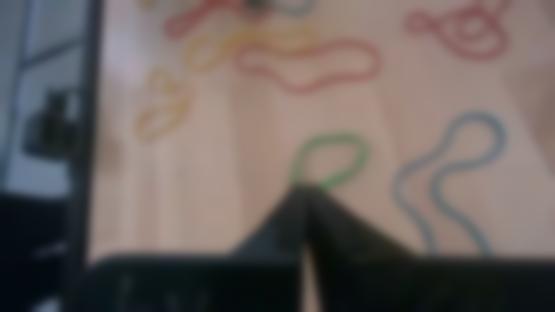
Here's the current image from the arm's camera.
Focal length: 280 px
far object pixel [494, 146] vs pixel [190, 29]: pixel [190, 29]
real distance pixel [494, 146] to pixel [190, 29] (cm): 33.3
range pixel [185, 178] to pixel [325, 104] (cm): 15.5
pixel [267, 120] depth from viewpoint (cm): 27.1
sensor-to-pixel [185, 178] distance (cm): 28.1
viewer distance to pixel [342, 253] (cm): 6.3
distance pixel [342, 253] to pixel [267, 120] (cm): 21.7
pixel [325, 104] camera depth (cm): 25.7
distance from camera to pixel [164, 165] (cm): 29.4
